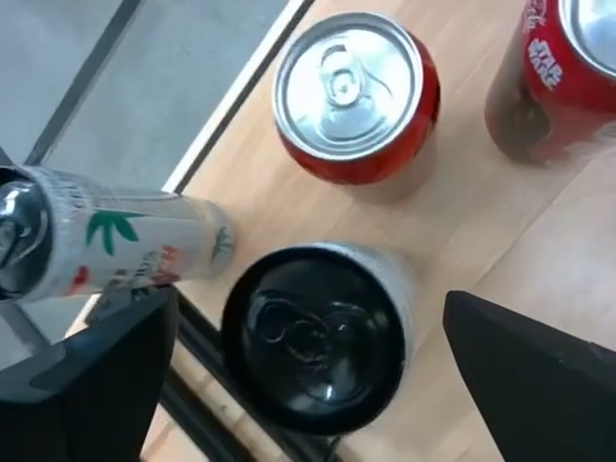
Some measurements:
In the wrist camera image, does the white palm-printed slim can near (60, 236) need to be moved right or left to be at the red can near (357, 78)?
right

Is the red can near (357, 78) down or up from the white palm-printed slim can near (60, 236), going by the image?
up

